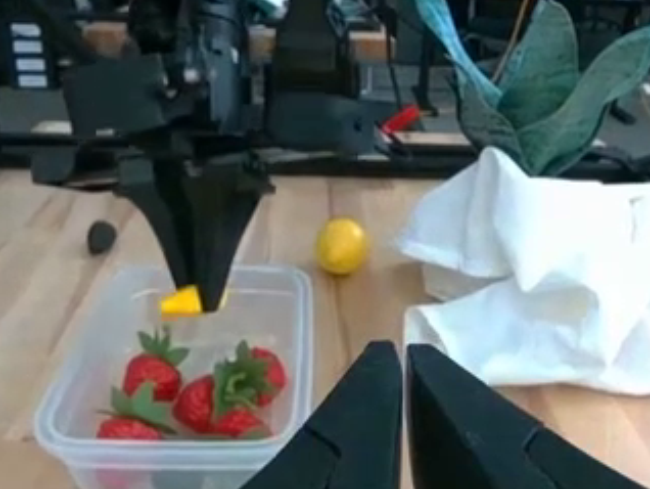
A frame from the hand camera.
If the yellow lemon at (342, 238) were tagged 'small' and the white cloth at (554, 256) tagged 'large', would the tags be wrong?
no

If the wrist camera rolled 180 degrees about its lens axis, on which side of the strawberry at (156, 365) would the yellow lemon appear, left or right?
left

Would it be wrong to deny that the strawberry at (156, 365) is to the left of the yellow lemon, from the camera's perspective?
yes

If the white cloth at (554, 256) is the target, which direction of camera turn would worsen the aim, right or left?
left

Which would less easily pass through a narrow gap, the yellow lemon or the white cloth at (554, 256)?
the white cloth

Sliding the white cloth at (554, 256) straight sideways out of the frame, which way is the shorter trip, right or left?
right

